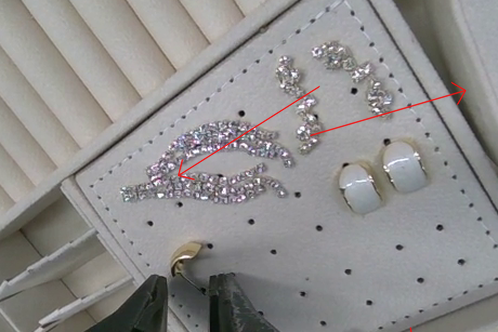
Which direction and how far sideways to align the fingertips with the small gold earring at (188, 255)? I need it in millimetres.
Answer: left: 2 millimetres
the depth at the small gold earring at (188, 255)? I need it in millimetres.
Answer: about 147 millimetres
